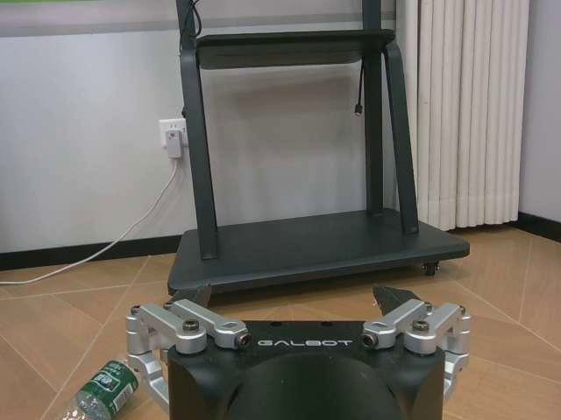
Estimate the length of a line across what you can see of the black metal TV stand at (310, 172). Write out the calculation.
True size: about 55.1 cm
Edge pixels: (298, 32), (319, 277)
Apparent size = sqrt((319 - 298)^2 + (277 - 32)^2) = 246 px
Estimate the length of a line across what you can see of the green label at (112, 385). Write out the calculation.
True size: about 5.6 cm
Edge pixels: (97, 372), (128, 398)
Apparent size = sqrt((128 - 97)^2 + (398 - 372)^2) = 40 px
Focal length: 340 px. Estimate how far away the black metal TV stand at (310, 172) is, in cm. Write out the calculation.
Distance from the camera = focal length * true size / apparent size = 340 * 55.1 / 246 = 76.2 cm
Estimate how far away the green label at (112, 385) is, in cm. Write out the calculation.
Distance from the camera = focal length * true size / apparent size = 340 * 5.6 / 40 = 47.6 cm
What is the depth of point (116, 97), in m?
1.030
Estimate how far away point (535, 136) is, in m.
1.040
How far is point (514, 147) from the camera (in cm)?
105.9
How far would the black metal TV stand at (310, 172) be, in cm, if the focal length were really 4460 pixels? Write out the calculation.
Distance from the camera = focal length * true size / apparent size = 4460 * 55.1 / 246 = 999.0 cm
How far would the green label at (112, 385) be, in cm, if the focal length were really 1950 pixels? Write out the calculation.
Distance from the camera = focal length * true size / apparent size = 1950 * 5.6 / 40 = 273.0 cm
